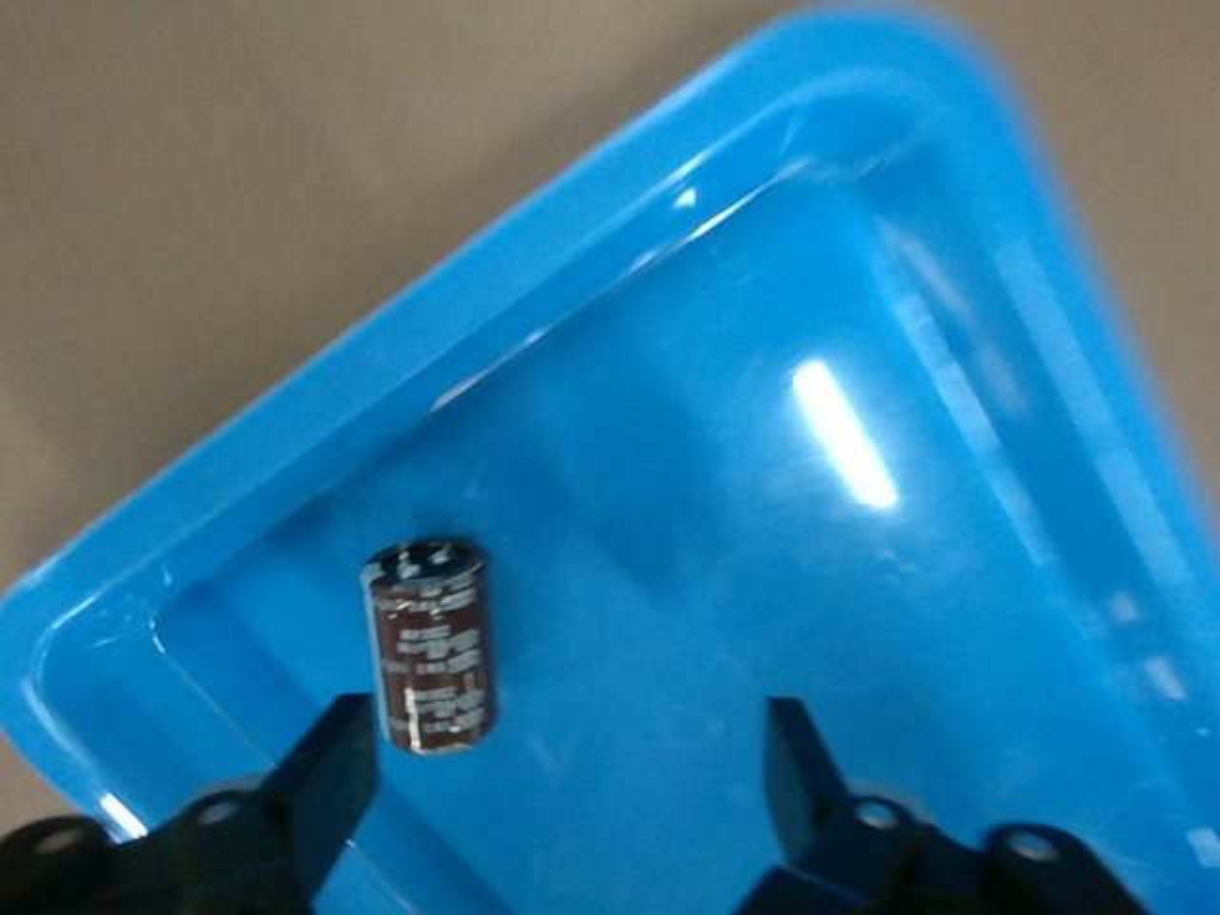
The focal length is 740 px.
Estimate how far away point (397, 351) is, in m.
0.147
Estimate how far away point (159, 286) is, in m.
0.178
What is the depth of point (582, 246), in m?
0.141
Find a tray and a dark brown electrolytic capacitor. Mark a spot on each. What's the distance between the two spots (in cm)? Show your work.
Tray: pixel (574, 218), depth ≈ 13.9 cm
Dark brown electrolytic capacitor: pixel (433, 643), depth ≈ 16.8 cm
Gap across the image ≈ 9.4 cm
Depth gap = 16.8 - 13.9 = 2.9 cm
Straight-line distance = √(gap across the image² + depth gap²) = √(9.4² + 2.9²) = 9.8 cm
